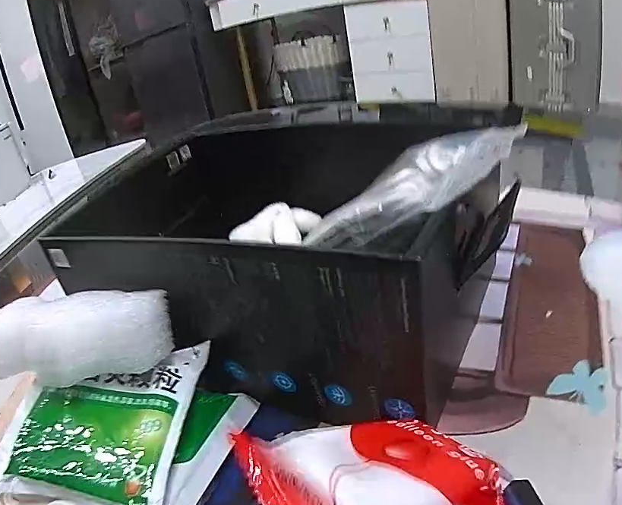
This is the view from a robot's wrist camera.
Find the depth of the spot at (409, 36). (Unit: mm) Roughly 1739 mm.
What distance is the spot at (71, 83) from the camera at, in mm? 2647 mm or so.
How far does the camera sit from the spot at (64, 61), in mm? I'd say 2555 mm.
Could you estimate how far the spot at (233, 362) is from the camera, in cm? The spot at (233, 362) sits about 16.8 cm away.
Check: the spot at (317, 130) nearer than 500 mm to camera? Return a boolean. true
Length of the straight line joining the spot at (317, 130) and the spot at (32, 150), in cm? About 366.1 cm apart.
